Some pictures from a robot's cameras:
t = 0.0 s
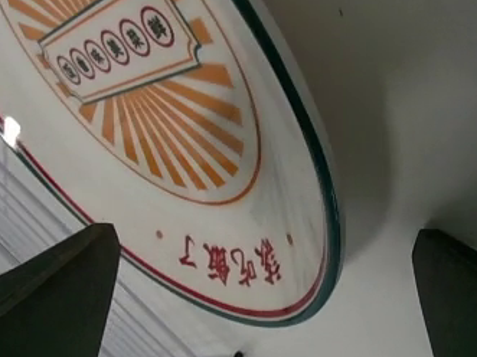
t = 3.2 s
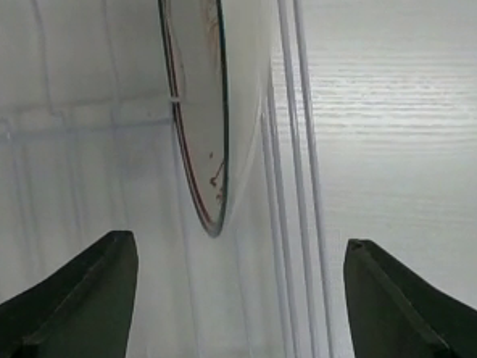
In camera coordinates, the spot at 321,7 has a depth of 37.2 centimetres.
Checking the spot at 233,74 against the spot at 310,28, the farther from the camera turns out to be the spot at 310,28.
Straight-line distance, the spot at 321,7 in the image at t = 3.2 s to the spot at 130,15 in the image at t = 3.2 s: 11.3 centimetres.
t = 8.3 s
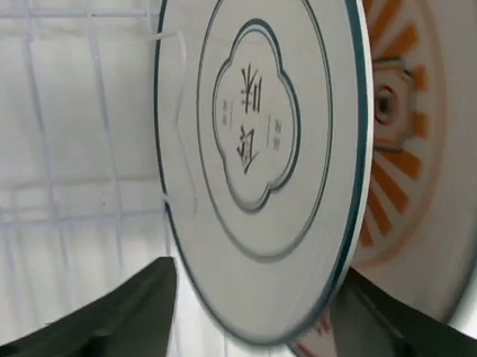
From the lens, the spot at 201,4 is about 20.0 centimetres away.
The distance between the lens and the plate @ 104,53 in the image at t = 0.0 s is 18.7 centimetres.
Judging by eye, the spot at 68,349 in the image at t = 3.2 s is 9.6 centimetres from the camera.
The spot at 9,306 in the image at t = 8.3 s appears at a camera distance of 28.9 centimetres.
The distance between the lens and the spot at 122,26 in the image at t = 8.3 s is 26.4 centimetres.
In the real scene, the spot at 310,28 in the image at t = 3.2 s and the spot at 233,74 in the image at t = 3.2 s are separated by 19.8 centimetres, point to point.
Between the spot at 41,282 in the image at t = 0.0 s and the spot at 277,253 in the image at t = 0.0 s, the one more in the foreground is the spot at 41,282 in the image at t = 0.0 s.
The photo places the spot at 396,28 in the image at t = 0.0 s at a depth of 10.8 centimetres.
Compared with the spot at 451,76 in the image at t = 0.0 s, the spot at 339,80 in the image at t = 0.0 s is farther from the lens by 2.1 centimetres.
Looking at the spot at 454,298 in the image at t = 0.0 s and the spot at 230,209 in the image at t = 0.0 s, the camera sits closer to the spot at 454,298 in the image at t = 0.0 s.
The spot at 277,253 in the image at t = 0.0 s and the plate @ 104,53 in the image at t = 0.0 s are 8.6 centimetres apart.
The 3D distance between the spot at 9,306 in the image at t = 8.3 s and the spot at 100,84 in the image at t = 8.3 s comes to 15.7 centimetres.
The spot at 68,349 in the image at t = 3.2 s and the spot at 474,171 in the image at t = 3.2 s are 34.2 centimetres apart.
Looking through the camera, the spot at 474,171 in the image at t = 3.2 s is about 39.0 centimetres away.
